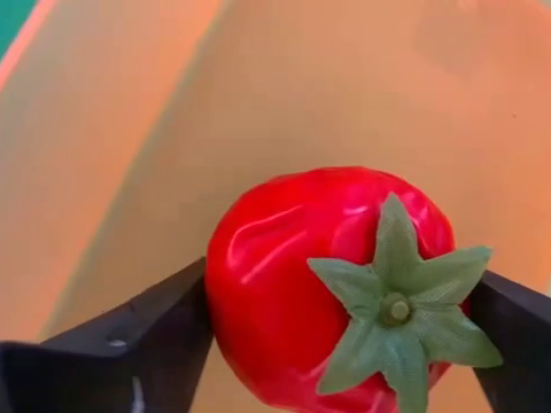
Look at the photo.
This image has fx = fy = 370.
Input: I'm wondering how far the surface at (332, 67) is from the red fruit @ (311, 287). (in inches) Just the number.
Output: 3.8
Input: Who's closer to the camera, the surface at (498, 324) or the surface at (53, 318)?
Output: surface at (498, 324)
Input: Please report how much more distance separates the camera from the surface at (332, 67) than from the red fruit @ (311, 287). (in inches) Just the number.
Output: 2.5
Input: depth of the surface at (441, 390) relative to the surface at (505, 356), how much more
(in inches) Just the number.
Output: 2.8
Input: I'd like to know which is nearer the camera: the surface at (270, 353) or the surface at (80, 264).
Output: surface at (270, 353)
Input: What is the direct line distance between the surface at (80, 264) and the surface at (53, 318)? (in inches) Just the number.
Output: 0.8
Input: Could you tell me how far apart the surface at (270, 353) and the surface at (441, 390) really are? (in inches) Just the number.
Output: 4.0
